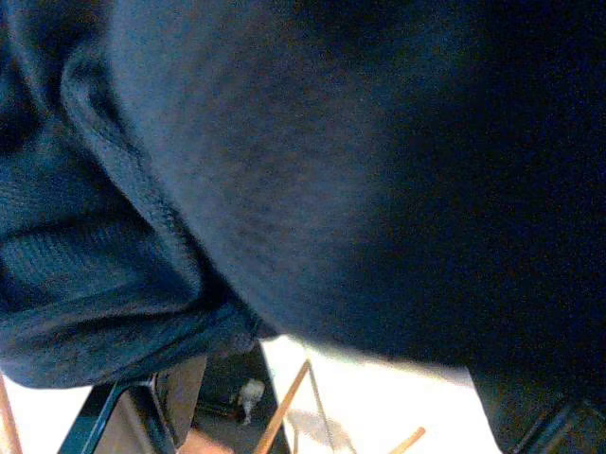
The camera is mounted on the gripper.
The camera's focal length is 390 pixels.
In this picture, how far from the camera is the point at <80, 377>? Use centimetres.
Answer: roughly 6.2 cm
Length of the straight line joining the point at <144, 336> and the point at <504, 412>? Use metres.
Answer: roughly 0.066 m
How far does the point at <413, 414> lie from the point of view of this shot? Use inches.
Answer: roughly 35.5 in
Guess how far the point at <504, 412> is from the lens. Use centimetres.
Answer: roughly 7.2 cm
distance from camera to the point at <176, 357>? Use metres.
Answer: roughly 0.064 m
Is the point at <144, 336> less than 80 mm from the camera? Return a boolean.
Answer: true
